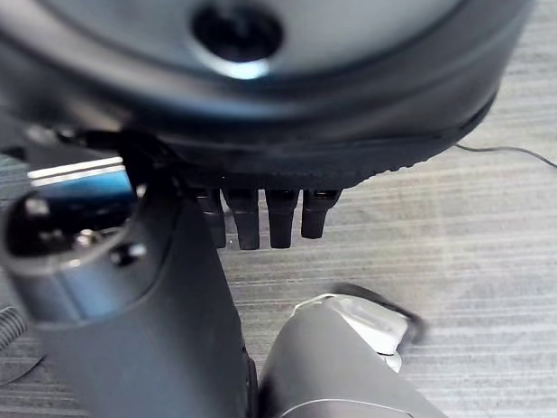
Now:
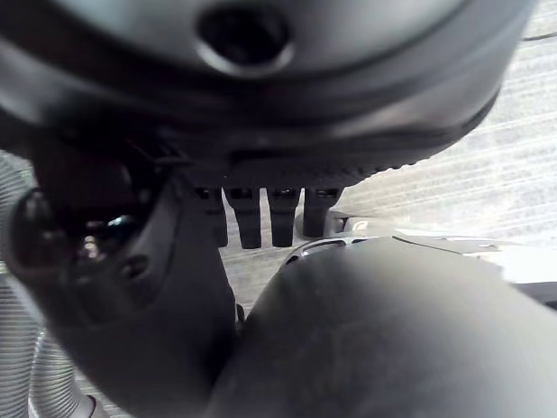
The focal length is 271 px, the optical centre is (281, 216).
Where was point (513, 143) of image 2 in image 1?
[462, 237]
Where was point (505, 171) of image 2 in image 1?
[455, 260]
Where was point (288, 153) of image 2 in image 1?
on the gripper
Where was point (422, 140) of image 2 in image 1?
on the gripper
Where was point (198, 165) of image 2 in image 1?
on the gripper
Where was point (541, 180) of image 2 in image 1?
[490, 274]
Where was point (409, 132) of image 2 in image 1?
on the gripper
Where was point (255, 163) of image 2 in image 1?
on the gripper
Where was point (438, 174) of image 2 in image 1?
[393, 254]
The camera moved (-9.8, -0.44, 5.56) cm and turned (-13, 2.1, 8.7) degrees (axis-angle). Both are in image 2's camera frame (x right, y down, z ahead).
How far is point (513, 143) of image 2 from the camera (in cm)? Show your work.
Match in image 1: (462, 237)
Lens distortion: small
Corrected for the turn = (462, 237) rotated by (13, -2.1, -8.7) degrees = (448, 149)
Disparity in x = 448 - 513 = -65 px
Pixels from centre = 448 - 281 = 167 px
Depth = (focal length * move right - pixels from centre * move ahead) / disparity = (271 * (-9.8) - 167 * 5.56) / (-65) = (-2655.8 - 928.52) / (-65) = -3584.32 / (-65) = 55.1 cm
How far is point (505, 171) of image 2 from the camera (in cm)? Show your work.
Match in image 1: (455, 260)
Lens distortion: small
Corrected for the turn = (455, 260) rotated by (13, -2.1, -8.7) degrees = (441, 173)
Disparity in x = 441 - 505 = -64 px
Pixels from centre = 441 - 281 = 160 px
Depth = (focal length * move right - pixels from centre * move ahead) / disparity = (271 * (-9.8) - 160 * 5.56) / (-64) = (-2655.8 - 889.6) / (-64) = -3545.4 / (-64) = 55.4 cm
